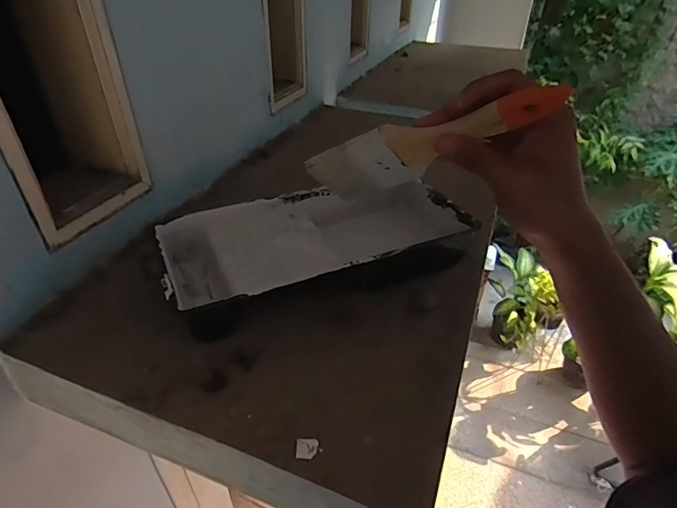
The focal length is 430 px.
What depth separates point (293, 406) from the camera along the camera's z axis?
0.336 m

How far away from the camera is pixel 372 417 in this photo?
330 mm

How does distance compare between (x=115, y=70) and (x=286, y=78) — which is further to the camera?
(x=286, y=78)

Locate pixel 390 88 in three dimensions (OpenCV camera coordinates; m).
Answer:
(0.133, -0.429, 1.144)

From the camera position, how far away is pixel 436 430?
323mm

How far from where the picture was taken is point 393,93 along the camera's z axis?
3.645 ft

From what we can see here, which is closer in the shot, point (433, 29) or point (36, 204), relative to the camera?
point (36, 204)

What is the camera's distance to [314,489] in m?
0.288

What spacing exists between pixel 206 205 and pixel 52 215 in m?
0.211

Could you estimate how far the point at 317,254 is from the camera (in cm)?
46.0

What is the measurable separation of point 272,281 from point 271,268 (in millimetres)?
18

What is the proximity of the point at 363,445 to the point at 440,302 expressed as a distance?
17.4cm

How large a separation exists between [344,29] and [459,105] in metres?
0.815

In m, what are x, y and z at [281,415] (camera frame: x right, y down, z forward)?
(-0.046, 0.128, 0.329)

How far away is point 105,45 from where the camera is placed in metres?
0.437

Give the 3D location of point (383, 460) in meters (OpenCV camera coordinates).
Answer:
(0.032, 0.151, 0.304)

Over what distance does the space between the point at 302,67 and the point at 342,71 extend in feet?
0.734

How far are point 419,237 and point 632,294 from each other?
233 millimetres

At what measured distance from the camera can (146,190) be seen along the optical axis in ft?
1.711

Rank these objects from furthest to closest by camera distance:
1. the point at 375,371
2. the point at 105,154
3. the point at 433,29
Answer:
the point at 433,29 → the point at 105,154 → the point at 375,371

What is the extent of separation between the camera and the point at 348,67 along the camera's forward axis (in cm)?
108.4

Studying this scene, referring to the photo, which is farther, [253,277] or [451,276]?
[451,276]

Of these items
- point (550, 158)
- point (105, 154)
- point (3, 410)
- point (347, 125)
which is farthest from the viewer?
point (347, 125)
